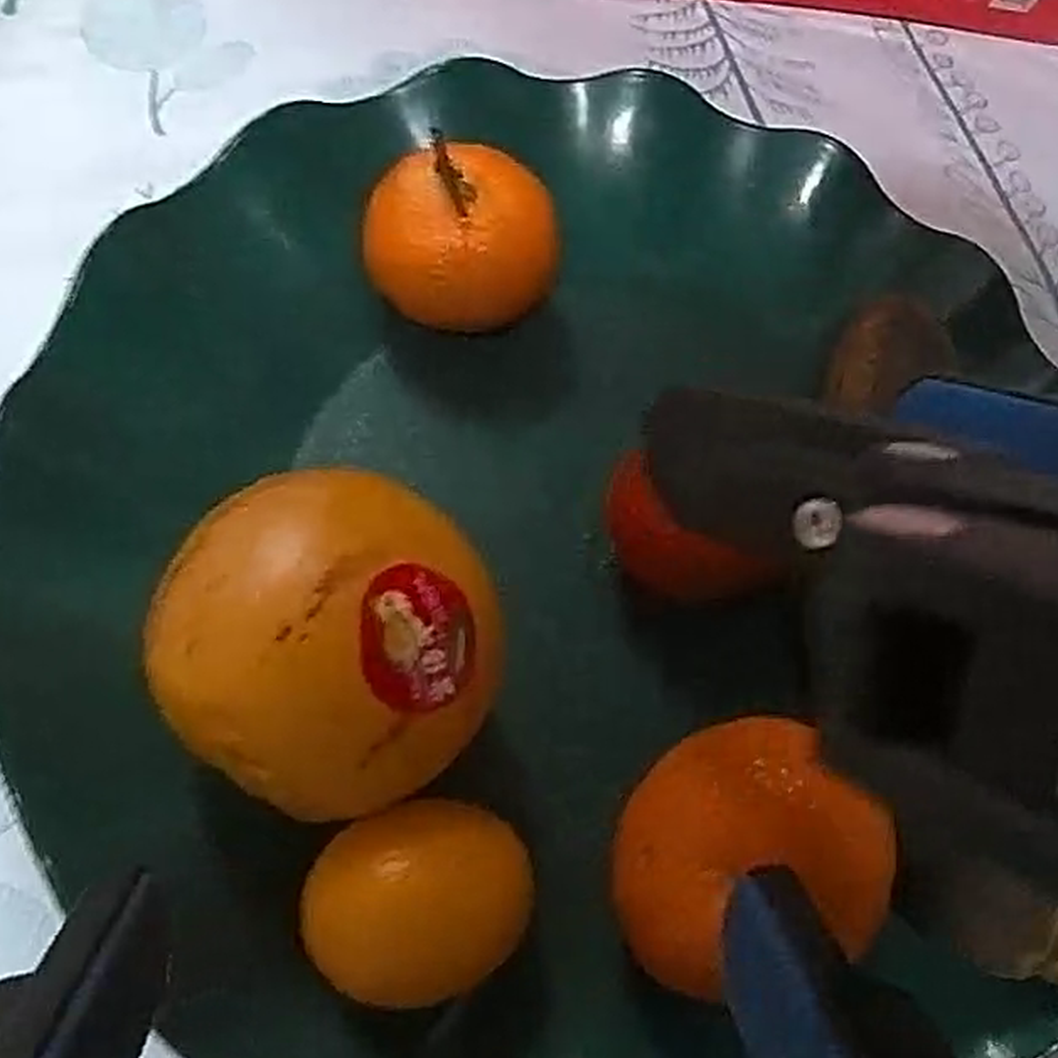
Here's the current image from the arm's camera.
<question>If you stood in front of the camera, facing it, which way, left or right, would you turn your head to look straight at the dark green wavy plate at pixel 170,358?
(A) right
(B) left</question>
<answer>A</answer>
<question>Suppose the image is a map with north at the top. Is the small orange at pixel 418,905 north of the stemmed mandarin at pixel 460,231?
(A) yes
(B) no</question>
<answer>B</answer>
